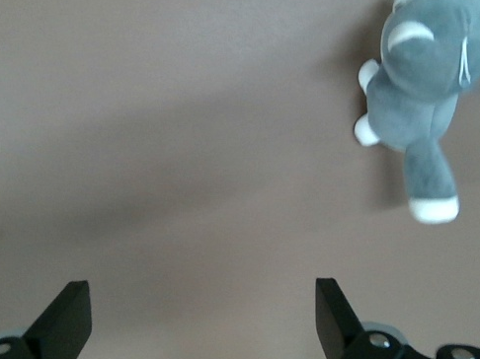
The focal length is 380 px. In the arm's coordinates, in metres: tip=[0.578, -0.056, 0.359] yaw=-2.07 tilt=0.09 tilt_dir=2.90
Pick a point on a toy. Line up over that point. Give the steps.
Toy: pixel (446, 34)
Where the gripper would land: (211, 137)
Offset right in the image ≈ 0.225 m
Offset up in the image ≈ 0.122 m
Image right, in the arm's axes = (cos(yaw), sin(yaw)) = (cos(-2.07), sin(-2.07)) = (-0.479, -0.878)
Image up, in the arm's axes = (-sin(yaw), cos(yaw)) = (0.878, -0.479)
Move = offset right × image right + offset up × image up = 0.225 × (-0.479, -0.878) + 0.122 × (0.878, -0.479) = (-0.001, -0.256) m
New position = tip + move = (0.578, -0.056) + (-0.001, -0.256) = (0.577, -0.312) m
Length of the move = √((-0.001)² + (-0.256)²) = 0.256 m
Lined up to begin with (within 0.02 m)? 0.256 ≥ 0.02, so no
